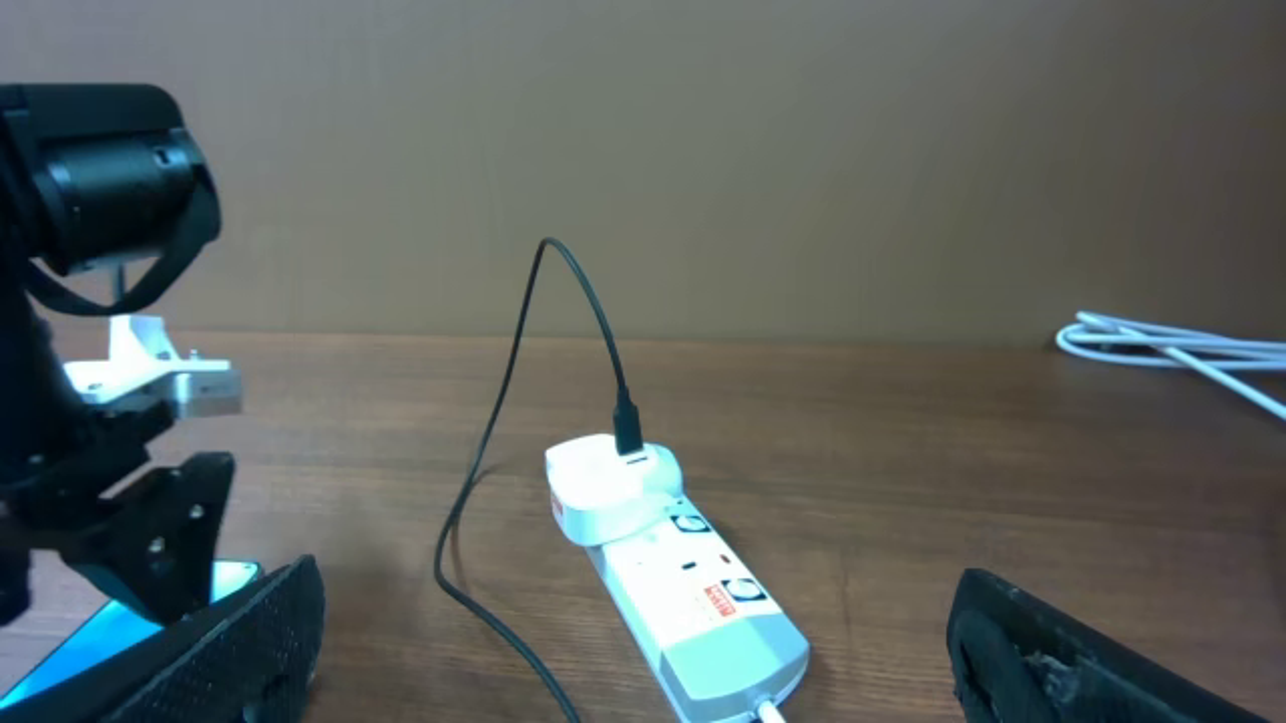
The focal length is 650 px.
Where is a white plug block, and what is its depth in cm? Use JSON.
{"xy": [613, 491], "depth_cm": 33.6}
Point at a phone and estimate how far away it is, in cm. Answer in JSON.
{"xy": [113, 631], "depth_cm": 32.4}
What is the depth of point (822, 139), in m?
0.558
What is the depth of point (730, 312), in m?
0.636
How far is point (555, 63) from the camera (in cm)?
55.2
